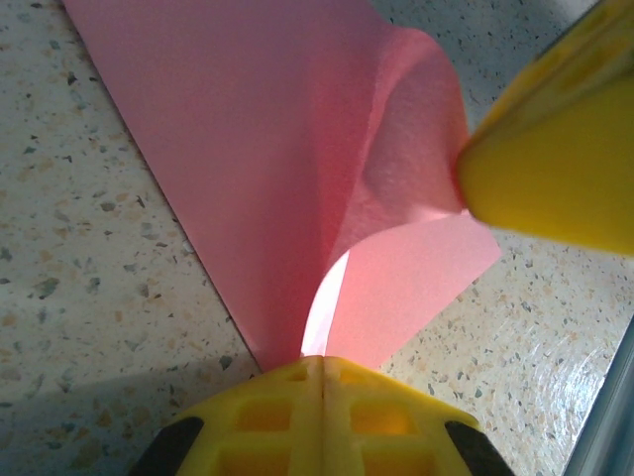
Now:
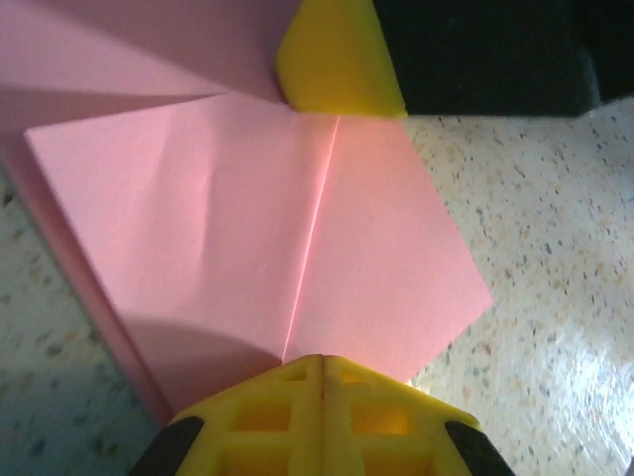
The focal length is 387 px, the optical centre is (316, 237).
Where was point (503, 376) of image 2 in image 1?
[490, 289]
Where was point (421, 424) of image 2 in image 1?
on the gripper
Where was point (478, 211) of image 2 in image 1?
hidden
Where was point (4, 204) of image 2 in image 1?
[69, 83]
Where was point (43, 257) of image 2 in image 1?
[100, 129]
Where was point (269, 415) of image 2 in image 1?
on the gripper
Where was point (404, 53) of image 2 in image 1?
moved
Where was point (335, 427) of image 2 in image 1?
on the gripper
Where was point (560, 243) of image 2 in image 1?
hidden
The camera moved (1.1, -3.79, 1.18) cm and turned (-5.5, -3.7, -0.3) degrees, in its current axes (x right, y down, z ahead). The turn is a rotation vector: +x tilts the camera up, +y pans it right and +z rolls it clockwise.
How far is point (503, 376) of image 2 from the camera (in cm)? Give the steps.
Same point in image 1: (490, 289)
Lens distortion: small
Without the rotation = (490, 289) rotated by (5.5, 3.7, 0.3) degrees = (519, 254)
Parallax in y = 254 - 376 = -122 px
Pixels from centre = 254 - 237 = 17 px
Depth = (focal length * move down - pixels from centre * move ahead) / parallax = (387 * (-3.79) - 17 * 1.18) / (-122) = (-1466.73 - 20.06) / (-122) = -1486.79 / (-122) = 12.2 cm
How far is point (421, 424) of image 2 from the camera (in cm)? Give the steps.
Same point in image 1: it moves with the camera, so can't triangulate
Depth ≈ 6.2 cm
